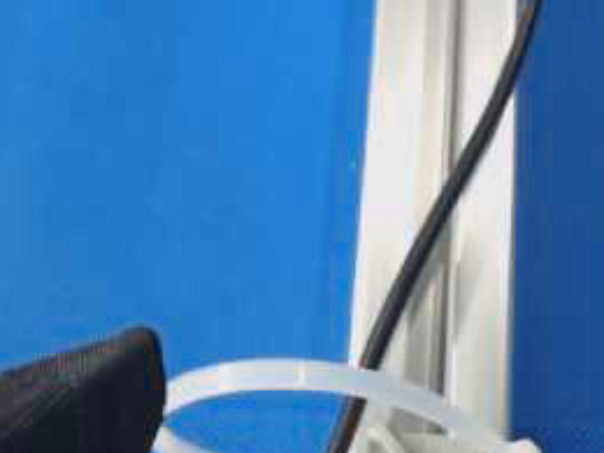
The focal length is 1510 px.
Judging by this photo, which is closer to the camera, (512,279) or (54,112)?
(512,279)

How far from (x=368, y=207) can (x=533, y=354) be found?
0.149ft

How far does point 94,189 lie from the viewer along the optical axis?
326 millimetres

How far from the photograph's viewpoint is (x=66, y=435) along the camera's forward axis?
0.124 metres

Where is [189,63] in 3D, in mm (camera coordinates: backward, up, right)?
(-340, 36, -25)

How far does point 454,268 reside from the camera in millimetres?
280

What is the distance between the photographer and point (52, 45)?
346 millimetres

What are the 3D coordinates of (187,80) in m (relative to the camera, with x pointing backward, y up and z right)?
(-0.338, 0.032, -0.025)

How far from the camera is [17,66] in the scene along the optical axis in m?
0.344

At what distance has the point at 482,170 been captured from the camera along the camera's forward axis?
29.0 cm

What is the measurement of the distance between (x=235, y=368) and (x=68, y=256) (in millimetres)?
112

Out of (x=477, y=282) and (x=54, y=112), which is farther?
(x=54, y=112)

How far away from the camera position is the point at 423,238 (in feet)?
0.926

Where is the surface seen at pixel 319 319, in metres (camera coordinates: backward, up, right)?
(-0.305, -0.019, 0.004)

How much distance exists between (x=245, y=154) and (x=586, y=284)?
0.078 metres

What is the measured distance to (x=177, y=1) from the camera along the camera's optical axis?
0.350m

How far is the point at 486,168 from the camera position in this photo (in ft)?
0.950

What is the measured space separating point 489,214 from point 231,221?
0.201ft

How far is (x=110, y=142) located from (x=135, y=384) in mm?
189

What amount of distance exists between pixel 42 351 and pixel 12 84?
0.221ft
